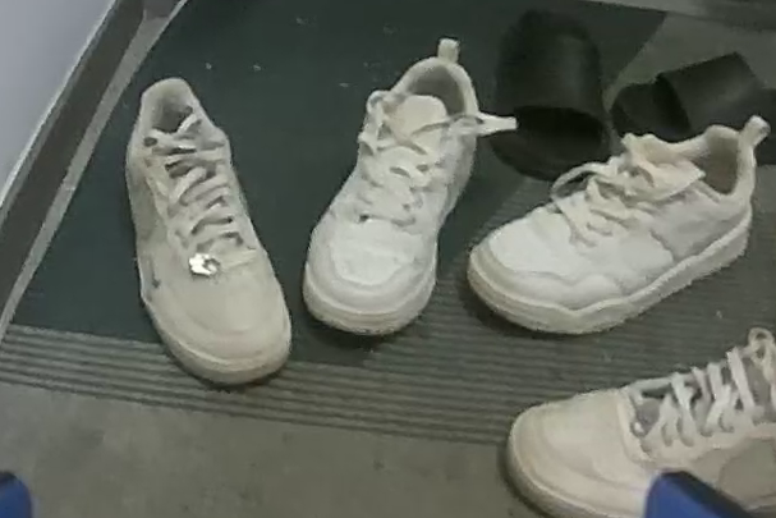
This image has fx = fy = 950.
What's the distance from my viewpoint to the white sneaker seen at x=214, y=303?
27.7 inches
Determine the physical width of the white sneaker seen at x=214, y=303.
3.7 inches
